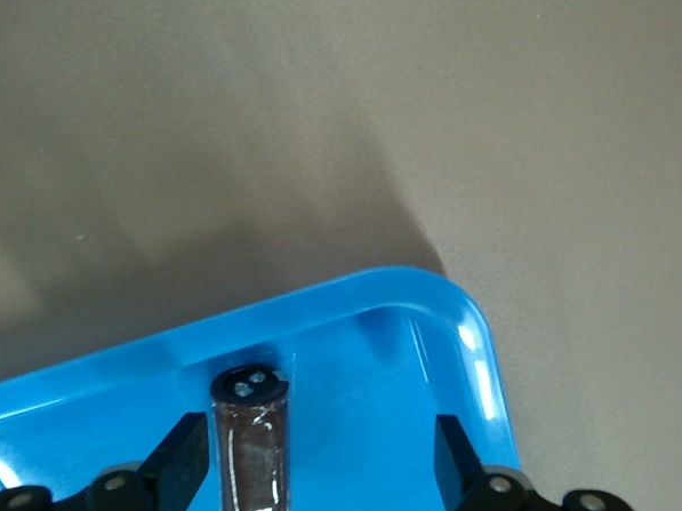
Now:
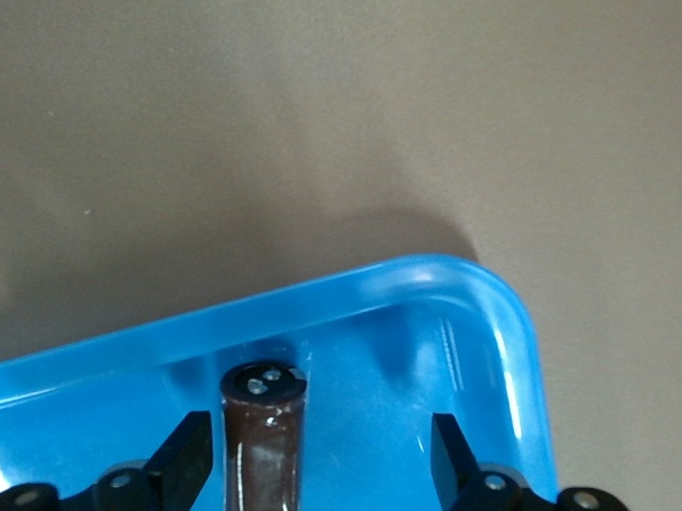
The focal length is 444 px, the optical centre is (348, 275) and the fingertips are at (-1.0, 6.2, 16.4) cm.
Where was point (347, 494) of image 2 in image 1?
[335, 481]
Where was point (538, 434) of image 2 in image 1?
[501, 422]
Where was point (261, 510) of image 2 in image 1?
[252, 500]
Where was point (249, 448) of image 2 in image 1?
[238, 445]
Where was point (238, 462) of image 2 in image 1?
[229, 458]
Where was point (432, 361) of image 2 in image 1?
[404, 358]
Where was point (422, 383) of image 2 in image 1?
[397, 378]
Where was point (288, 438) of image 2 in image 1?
[274, 434]
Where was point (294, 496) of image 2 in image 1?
[283, 486]
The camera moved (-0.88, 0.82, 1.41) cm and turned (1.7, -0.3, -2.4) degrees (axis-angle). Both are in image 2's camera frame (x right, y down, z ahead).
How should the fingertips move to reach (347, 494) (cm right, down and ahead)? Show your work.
In image 1: (335, 481)
Lens distortion: small
Without the rotation = (335, 481) rotated by (-1.7, 0.3, 2.4) degrees = (328, 497)
Shift in x = 328 − 347 = -19 px
Pixels from centre = 328 − 348 = -20 px
Depth = (focal length × move right − pixels from centre × move ahead) / shift = (444 × (-0.88) − (-20) × 1.41) / (-19) = (-390.72 − (-28.2)) / (-19) = -362.52 / (-19) = 19.1 cm
Right of the camera = (x − centre x) × depth / focal length = (347 − 348) × 19.1 / 444 = 0.0 cm
Down from the camera = (y − centre y) × depth / focal length = (494 − 275) × 19.1 / 444 = 9.4 cm
Offset = (right, down, depth) − fingertips = (0.0, 9.4, 19.1) − (-1.0, 6.2, 16.4) = (1.0, 3.2, 2.7) cm
If I closed now, would that point be between the fingertips? no
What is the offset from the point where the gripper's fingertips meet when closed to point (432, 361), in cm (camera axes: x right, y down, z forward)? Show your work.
In image 1: (404, 358)
Lens distortion: small
Without the rotation = (404, 358) rotated by (-1.7, 0.3, 2.4) degrees = (403, 374)
Shift in x = 403 − 432 = -29 px
Pixels from centre = 403 − 348 = 55 px
Depth = (focal length × move right − pixels from centre × move ahead) / shift = (444 × (-0.88) − 55 × 1.41) / (-29) = (-390.72 − 77.55) / (-29) = -468.27 / (-29) = 16.1 cm
Right of the camera = (x − centre x) × depth / focal length = (432 − 348) × 16.1 / 444 = 3.0 cm
Down from the camera = (y − centre y) × depth / focal length = (361 − 275) × 16.1 / 444 = 3.1 cm
Offset = (right, down, depth) − fingertips = (3.0, 3.1, 16.1) − (-1.0, 6.2, 16.4) = (4.0, -3.1, -0.3) cm
If I closed now, would that point be between the fingertips? no
